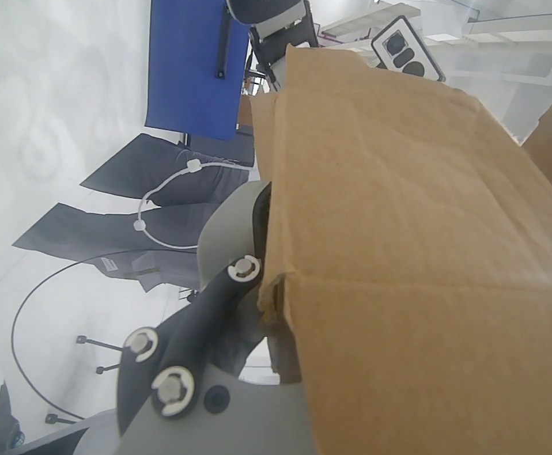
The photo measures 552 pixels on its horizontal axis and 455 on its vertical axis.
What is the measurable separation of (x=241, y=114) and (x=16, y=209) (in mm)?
633

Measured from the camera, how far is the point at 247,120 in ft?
2.564

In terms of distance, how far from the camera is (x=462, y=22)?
4.515 metres

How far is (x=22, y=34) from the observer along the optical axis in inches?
7.22

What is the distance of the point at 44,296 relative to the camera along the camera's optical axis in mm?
1433

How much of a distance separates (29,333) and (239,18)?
1779mm

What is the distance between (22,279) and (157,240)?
3.092 feet

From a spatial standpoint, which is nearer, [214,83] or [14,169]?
[14,169]

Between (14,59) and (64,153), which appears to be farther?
(64,153)

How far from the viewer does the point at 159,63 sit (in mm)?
512

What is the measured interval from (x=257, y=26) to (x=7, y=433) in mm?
997

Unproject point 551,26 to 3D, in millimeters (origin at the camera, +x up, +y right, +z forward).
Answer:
(3067, 4234, 3597)

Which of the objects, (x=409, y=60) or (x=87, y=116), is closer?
(x=409, y=60)

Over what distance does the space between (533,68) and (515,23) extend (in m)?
0.785

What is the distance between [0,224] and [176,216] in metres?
0.615

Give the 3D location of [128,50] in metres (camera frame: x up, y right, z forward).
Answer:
(0.263, -0.222, 0.388)

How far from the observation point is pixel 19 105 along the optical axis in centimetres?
19.9

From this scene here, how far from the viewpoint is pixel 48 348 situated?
1494 millimetres

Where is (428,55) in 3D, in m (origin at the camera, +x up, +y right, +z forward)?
(0.144, 0.128, 0.215)

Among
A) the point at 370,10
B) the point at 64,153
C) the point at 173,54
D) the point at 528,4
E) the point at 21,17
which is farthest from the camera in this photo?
the point at 370,10

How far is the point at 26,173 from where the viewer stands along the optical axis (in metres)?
0.222

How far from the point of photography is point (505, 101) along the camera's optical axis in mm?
4542

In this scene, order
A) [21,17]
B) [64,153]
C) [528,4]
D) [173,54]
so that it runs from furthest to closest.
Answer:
[528,4] → [173,54] → [64,153] → [21,17]
